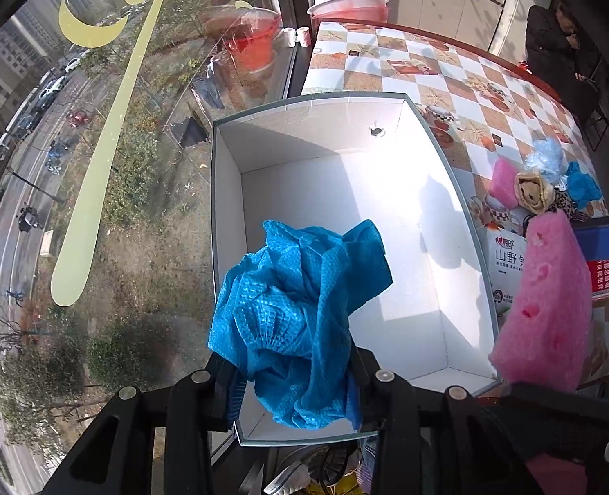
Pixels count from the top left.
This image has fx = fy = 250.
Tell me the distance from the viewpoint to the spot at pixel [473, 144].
Around 307 mm.
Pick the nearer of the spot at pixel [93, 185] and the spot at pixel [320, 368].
The spot at pixel [320, 368], I think.
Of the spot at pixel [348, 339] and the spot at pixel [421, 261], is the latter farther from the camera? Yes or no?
Yes
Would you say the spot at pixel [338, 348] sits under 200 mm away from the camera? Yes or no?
Yes
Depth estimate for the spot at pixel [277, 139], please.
It's about 268 mm away.
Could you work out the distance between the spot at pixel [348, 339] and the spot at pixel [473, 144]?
I'd say 390 mm.
